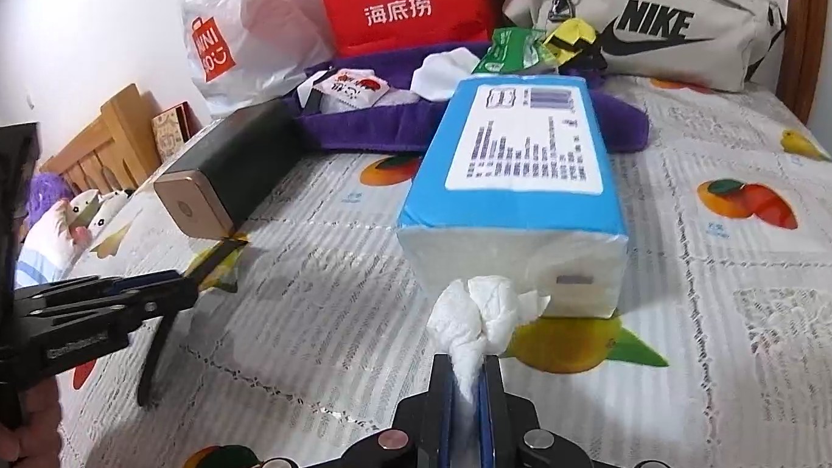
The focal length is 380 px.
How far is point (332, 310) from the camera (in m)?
0.189
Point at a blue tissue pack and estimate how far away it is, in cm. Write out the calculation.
Location: (513, 192)
Edges: (412, 184), (618, 200)
Apparent size = √((618 − 412)² + (200 − 184)²) = 207 px
True size ≈ 8.5 cm
Depth = focal length × true size ÷ apparent size = 380 × 8.5 ÷ 207 = 15.6 cm
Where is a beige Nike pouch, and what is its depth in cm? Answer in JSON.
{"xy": [706, 25], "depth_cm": 29.6}
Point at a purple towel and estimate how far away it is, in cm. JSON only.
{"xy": [405, 126], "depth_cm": 27.2}
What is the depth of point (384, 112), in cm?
27.2
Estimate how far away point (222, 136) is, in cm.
24.7
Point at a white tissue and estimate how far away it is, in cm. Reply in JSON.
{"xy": [473, 322], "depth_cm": 12.8}
